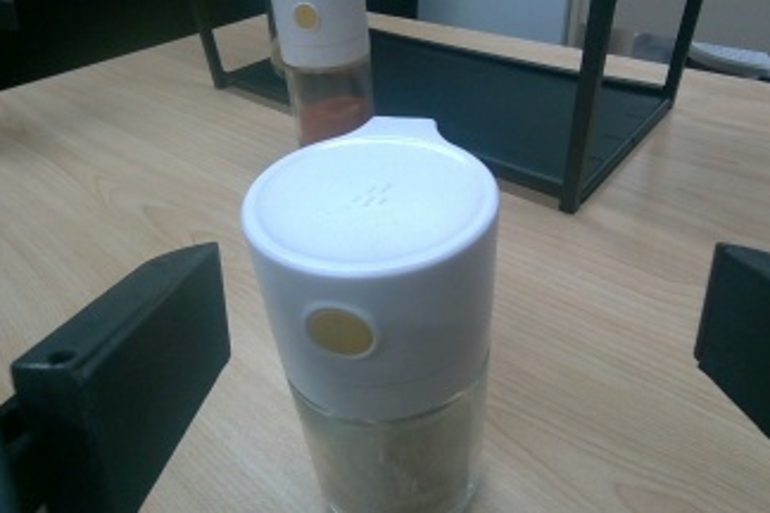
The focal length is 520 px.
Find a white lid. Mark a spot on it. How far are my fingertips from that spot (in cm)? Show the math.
Where the fingertips would meet: at (456, 258), depth ≈ 11.2 cm
White lid: at (319, 1), depth ≈ 32.4 cm
Forward = object depth − fingertip depth = 32.4 − 11.2 = 21.2 cm
Right of the fingertips ≈ -6.9 cm
Down from the fingertips ≈ -14.9 cm
Total distance = √(forward² + right² + down²) = √(21.2² + (-6.9)² + (-14.9)²) = 26.8 cm
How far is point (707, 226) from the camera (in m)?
0.333
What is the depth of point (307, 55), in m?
0.344
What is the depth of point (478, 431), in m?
0.168
